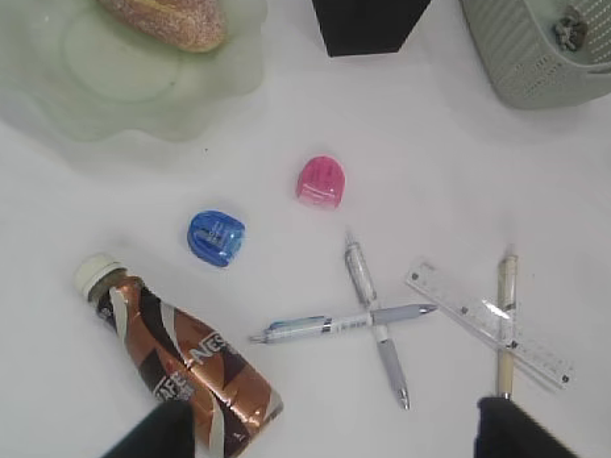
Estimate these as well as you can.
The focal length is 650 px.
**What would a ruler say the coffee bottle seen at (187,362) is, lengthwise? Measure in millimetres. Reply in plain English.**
Taking its longest dimension, the coffee bottle seen at (187,362) measures about 164 mm.

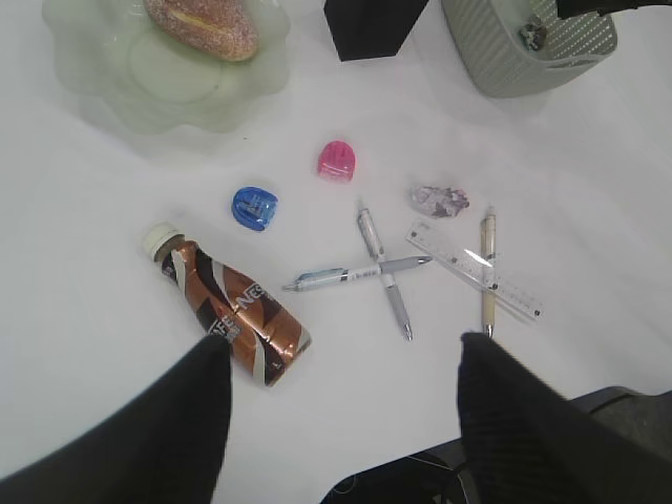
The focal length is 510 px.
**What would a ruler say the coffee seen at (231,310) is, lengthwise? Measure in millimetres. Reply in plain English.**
Taking its longest dimension, the coffee seen at (231,310) measures about 164 mm.

